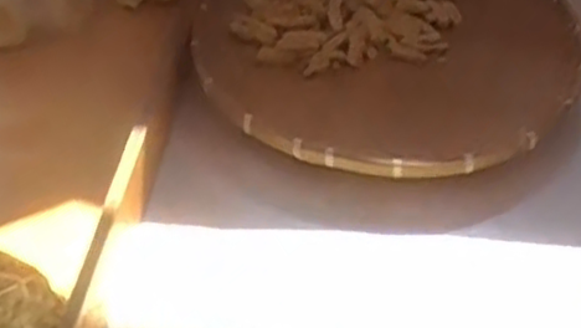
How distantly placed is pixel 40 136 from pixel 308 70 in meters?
0.332

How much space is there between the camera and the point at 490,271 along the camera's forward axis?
84.2 centimetres

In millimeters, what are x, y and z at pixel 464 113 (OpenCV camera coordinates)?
(207, -60, 1002)

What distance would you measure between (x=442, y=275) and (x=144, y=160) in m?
0.336

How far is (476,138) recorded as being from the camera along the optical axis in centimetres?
96.1

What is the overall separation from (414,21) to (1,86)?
0.532 metres

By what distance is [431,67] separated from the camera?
1063 mm

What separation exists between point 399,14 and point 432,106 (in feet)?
0.578

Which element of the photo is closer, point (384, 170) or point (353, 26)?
point (384, 170)

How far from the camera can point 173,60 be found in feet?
3.495

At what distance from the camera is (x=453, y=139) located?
97.9 cm

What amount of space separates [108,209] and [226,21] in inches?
14.08

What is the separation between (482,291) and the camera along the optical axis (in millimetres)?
841

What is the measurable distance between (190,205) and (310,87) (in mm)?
229

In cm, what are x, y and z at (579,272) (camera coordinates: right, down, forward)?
(28.5, 10.7, 82.5)

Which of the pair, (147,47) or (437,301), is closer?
(437,301)

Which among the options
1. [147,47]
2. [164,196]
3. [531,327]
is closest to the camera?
[531,327]

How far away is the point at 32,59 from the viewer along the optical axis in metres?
1.114

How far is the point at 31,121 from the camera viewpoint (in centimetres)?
103.5

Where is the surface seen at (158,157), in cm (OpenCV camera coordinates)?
(-14.4, -0.7, 94.6)

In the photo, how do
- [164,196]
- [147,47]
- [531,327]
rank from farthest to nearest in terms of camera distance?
1. [147,47]
2. [164,196]
3. [531,327]

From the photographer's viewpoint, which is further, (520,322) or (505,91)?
(505,91)

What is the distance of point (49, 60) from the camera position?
110.8cm
